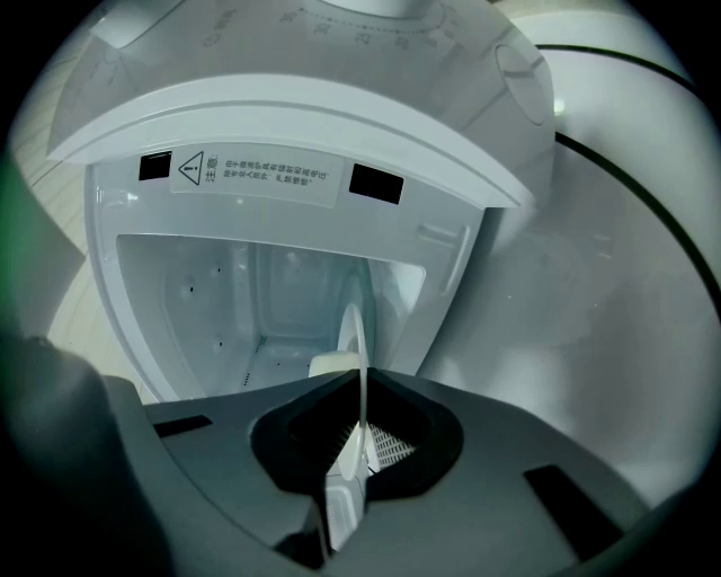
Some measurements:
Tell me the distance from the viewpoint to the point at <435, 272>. Seen from the camera, the point at <435, 272> lies at a depth of 0.094 m.
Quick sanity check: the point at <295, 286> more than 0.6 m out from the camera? No
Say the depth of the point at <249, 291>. Measured from the camera, the point at <249, 291> is 0.299 m away.
